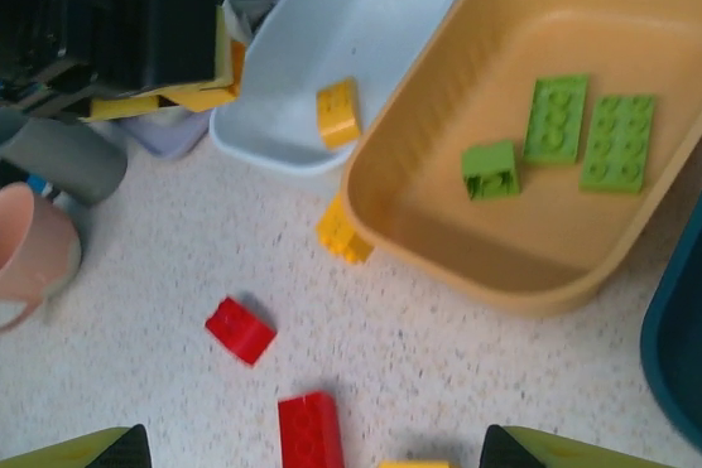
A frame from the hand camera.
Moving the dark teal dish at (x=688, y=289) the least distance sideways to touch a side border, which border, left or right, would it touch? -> right
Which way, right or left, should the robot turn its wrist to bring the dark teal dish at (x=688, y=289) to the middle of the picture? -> right
